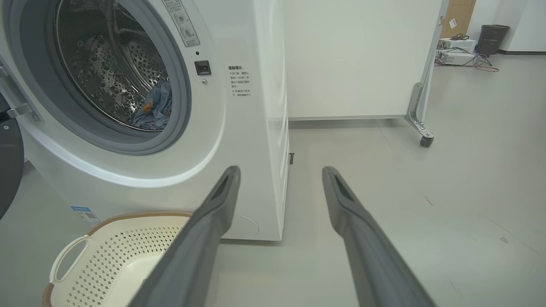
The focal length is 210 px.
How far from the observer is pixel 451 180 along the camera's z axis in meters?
0.694

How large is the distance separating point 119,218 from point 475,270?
84.7cm

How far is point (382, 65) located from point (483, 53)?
6.470 feet

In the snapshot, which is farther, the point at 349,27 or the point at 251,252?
the point at 349,27

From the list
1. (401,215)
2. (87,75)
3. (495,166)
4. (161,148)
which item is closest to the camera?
(161,148)

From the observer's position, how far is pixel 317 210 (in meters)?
0.642

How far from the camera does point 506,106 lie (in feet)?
3.568

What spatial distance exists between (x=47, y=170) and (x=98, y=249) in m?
0.225

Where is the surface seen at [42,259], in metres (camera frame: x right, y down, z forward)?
(-0.677, 0.312, 0.573)

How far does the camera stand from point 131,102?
575mm

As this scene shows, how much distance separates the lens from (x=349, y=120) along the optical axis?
1093 mm

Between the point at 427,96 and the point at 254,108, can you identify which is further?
the point at 427,96

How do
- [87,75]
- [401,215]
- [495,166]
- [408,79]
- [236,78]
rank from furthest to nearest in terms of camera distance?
[408,79], [495,166], [401,215], [87,75], [236,78]

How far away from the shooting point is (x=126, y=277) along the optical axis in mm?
512

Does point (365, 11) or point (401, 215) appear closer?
point (401, 215)

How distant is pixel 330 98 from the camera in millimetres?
961

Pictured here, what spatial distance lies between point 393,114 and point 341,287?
0.832m

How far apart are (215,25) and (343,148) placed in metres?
0.754

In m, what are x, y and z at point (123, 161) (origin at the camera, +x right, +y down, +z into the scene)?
(-0.325, 0.018, 0.452)

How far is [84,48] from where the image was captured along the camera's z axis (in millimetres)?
520

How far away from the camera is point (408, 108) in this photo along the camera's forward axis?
0.969 m

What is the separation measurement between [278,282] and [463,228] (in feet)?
1.691

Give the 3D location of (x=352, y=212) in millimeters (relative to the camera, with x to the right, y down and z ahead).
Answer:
(30, 22, 77)
